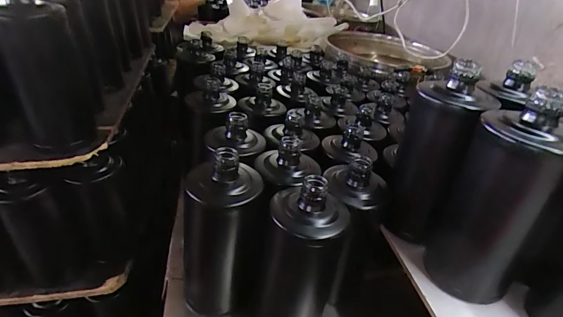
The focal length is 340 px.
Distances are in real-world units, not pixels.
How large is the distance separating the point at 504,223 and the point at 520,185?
4.1cm

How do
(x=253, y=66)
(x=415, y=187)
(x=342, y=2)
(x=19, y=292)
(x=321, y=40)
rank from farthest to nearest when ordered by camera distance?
(x=342, y=2) → (x=321, y=40) → (x=253, y=66) → (x=19, y=292) → (x=415, y=187)

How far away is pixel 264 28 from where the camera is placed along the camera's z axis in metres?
0.979

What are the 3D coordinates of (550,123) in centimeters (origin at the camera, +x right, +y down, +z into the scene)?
(20.9, -2.7, 25.4)

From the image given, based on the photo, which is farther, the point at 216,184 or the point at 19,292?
the point at 19,292

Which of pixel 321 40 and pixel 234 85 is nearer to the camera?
pixel 234 85

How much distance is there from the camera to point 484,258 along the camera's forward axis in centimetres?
31.2

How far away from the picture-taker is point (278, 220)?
313mm

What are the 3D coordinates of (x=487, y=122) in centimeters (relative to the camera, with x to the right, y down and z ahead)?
(17.6, -3.1, 28.0)

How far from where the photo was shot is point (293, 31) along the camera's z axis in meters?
0.896

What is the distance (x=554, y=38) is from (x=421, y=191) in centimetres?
53.5

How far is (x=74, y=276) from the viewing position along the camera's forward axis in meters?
0.523

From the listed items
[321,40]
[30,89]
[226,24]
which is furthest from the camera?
[226,24]

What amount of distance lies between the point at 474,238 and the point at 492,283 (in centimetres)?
4.1

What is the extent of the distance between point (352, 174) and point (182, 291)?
256 millimetres

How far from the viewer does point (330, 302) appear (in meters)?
0.449

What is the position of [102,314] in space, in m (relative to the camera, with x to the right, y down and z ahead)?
(-0.299, 0.261, 0.578)

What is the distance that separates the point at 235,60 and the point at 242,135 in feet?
1.015

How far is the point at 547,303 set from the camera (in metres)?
0.299

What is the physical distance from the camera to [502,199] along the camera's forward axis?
0.946ft

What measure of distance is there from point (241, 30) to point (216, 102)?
24.84 inches

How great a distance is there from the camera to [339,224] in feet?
1.038

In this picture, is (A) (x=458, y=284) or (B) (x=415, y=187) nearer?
(A) (x=458, y=284)
